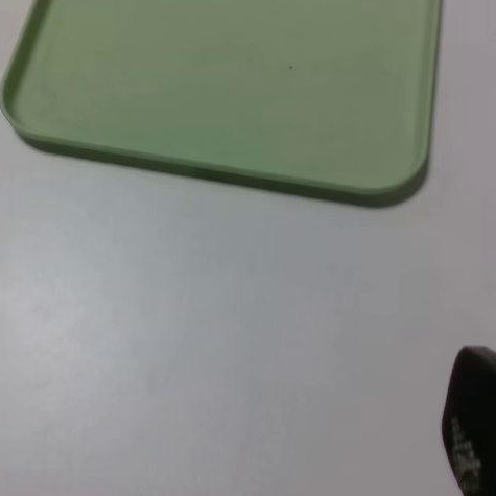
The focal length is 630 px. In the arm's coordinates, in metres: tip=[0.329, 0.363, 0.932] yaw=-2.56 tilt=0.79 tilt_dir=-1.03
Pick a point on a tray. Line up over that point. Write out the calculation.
Tray: pixel (285, 93)
Spot straight below the gripper: (155, 466)
Error right in the image ≈ 0.081 m
Error up in the image ≈ 0.221 m
Image right, in the arm's axes = (cos(yaw), sin(yaw)) = (cos(-2.56), sin(-2.56)) = (-0.836, -0.549)
Image up, in the arm's axes = (-sin(yaw), cos(yaw)) = (0.549, -0.836)
Move = error right * image right + error up * image up = 0.081 * (-0.836, -0.549) + 0.221 * (0.549, -0.836) = (0.054, -0.229) m
New position = tip + move = (0.329, 0.363) + (0.054, -0.229) = (0.383, 0.134) m
Length of the move = sqrt(0.054^2 + (-0.229)^2) = 0.235 m
Lined up before the move (within 0.02 m)? 0.235 >= 0.02, so no
